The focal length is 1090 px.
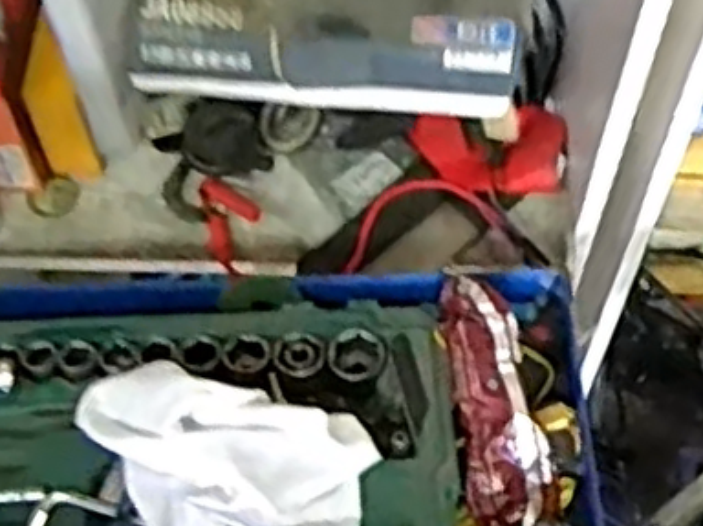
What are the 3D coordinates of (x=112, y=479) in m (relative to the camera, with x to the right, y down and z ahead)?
(-0.164, 0.149, 0.751)

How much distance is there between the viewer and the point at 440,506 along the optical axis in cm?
73.1

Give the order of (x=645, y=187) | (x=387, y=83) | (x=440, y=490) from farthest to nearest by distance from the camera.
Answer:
(x=645, y=187) → (x=440, y=490) → (x=387, y=83)

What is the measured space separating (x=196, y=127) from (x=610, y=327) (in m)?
0.511

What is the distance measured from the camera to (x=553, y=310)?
892 millimetres

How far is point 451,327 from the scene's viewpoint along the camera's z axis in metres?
0.826

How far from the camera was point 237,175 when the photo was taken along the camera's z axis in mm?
1204

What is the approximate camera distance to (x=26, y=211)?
1177 mm

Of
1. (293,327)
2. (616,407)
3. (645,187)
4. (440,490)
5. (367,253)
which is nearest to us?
(440,490)

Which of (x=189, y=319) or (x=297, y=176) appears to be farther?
(x=297, y=176)

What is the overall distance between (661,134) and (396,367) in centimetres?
33.1

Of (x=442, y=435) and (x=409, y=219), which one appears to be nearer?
(x=442, y=435)

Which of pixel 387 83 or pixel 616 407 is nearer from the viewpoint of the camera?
pixel 387 83

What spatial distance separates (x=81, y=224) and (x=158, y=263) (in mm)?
94

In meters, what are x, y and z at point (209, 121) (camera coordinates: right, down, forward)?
(-0.153, -0.151, 1.193)

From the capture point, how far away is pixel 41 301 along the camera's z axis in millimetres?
902

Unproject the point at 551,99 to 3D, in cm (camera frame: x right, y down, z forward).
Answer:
(22.2, -18.0, 121.2)

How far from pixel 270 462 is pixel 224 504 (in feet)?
0.157

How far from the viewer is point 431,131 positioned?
3.777 feet

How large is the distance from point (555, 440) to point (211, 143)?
56.1 centimetres

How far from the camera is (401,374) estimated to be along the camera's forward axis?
81.0cm

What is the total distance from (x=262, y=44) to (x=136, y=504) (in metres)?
0.327

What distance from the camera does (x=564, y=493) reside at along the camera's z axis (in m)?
0.791
